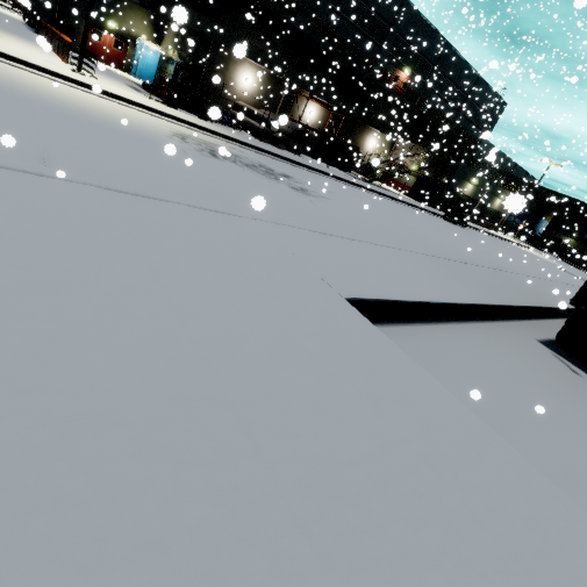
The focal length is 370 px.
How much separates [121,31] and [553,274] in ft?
125

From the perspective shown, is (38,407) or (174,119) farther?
(174,119)

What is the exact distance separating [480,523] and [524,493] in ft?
2.49

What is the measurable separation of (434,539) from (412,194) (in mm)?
34399

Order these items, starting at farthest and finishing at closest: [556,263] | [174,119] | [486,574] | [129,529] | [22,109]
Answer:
[556,263]
[174,119]
[22,109]
[486,574]
[129,529]

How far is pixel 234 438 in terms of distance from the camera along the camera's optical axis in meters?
2.27

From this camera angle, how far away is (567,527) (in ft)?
9.34

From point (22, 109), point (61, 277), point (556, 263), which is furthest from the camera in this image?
point (556, 263)

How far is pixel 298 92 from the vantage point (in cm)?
3030

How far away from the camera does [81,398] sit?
207cm

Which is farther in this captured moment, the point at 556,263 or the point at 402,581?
the point at 556,263

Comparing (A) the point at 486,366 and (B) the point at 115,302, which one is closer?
(B) the point at 115,302

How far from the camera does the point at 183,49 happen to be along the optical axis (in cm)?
2625

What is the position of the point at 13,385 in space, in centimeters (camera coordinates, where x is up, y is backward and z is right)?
(-47, -197, -146)

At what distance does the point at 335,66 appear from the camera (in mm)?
30946

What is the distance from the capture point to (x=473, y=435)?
3.41m

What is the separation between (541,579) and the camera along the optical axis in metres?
2.35

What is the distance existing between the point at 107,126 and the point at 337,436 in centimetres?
1036

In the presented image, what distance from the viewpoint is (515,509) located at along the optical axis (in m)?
2.80

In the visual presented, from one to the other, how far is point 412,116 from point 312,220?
36.2 metres

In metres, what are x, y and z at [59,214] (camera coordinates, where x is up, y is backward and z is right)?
(0.82, -3.76, -2.40)

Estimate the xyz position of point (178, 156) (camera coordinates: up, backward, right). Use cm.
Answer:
(380, -998, -316)

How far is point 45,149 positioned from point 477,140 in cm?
5331
